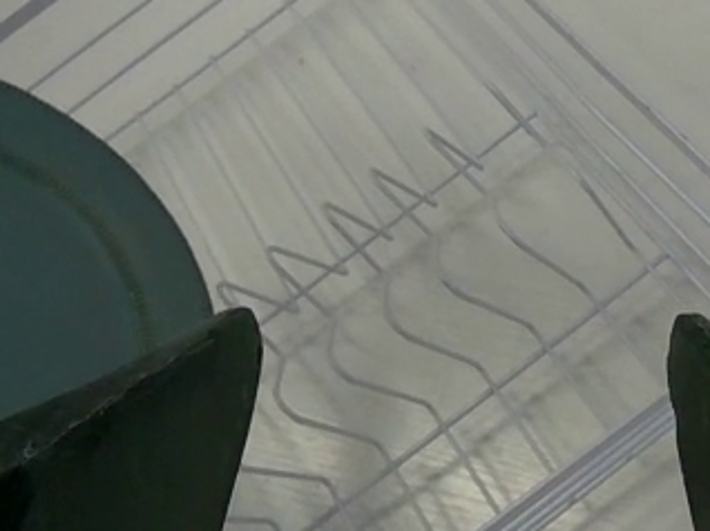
Operator: Which one is more in the foreground, the spot at pixel (x=572, y=215) or the spot at pixel (x=190, y=132)?
Robot: the spot at pixel (x=572, y=215)
Operator: Please tell me the depth of the spot at pixel (x=378, y=498) as seen from the camera.
Robot: 43.1 cm
Operator: need distance the spot at pixel (x=472, y=110) to the spot at pixel (x=572, y=215)
Robot: 9.6 cm
Operator: How far does the spot at pixel (x=682, y=402) lie from the point of view of this shot?
Robot: 13.2 cm
